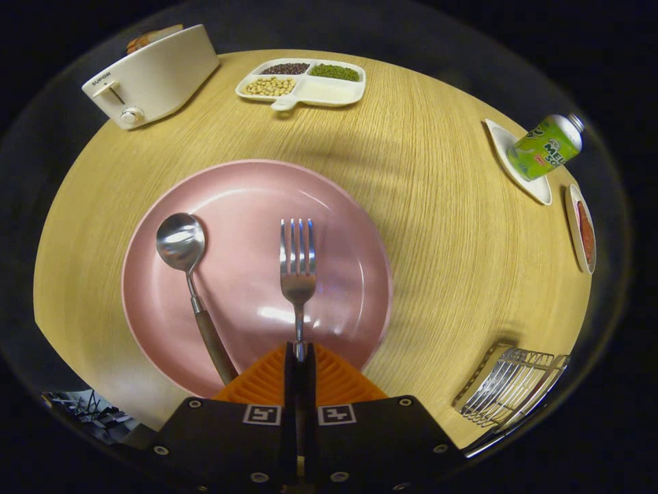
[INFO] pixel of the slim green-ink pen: No slim green-ink pen in view
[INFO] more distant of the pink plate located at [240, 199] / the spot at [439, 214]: The spot at [439, 214]
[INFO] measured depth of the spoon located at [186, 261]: 15 cm
